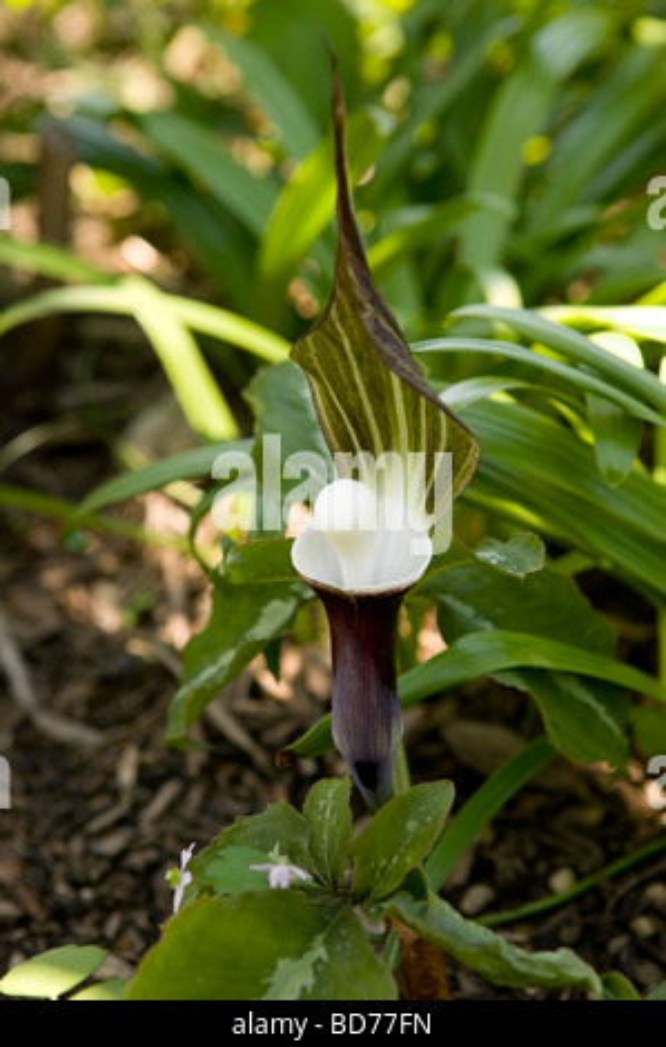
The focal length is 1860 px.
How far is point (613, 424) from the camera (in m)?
0.575
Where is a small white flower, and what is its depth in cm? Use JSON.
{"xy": [181, 876], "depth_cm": 49.9}
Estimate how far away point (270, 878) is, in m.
0.480
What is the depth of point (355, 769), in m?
0.497
